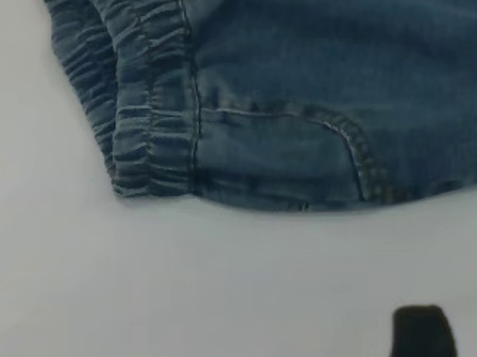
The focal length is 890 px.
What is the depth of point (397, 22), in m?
0.49
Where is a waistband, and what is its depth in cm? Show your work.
Pixel: (120, 37)
Edge pixels: (54, 53), (183, 13)
Size in pixels = sqrt((183 - 54)^2 + (53 - 13)^2) = 135 px
Real size: about 7.9 cm
Depth = focal length * real size / size in pixels = 890 * 7.9 / 135 = 52.1 cm
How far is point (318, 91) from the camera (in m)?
0.48
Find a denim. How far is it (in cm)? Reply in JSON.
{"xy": [331, 5], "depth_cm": 49.1}
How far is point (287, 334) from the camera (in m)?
0.43
